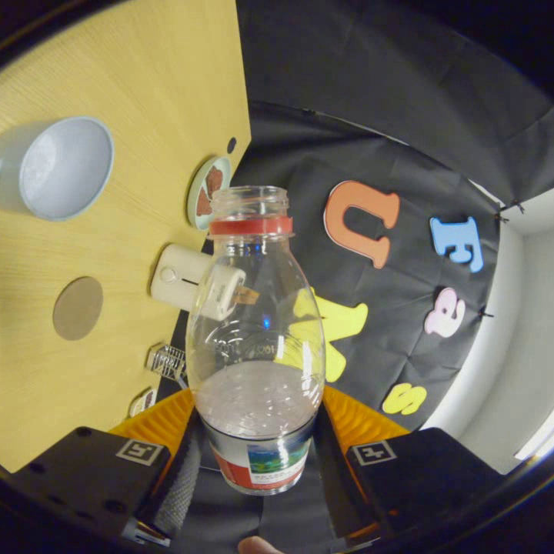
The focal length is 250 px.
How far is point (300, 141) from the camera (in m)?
0.835
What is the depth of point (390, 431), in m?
0.081
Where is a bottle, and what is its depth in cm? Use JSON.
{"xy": [253, 325], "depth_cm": 9.2}
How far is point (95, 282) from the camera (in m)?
0.361
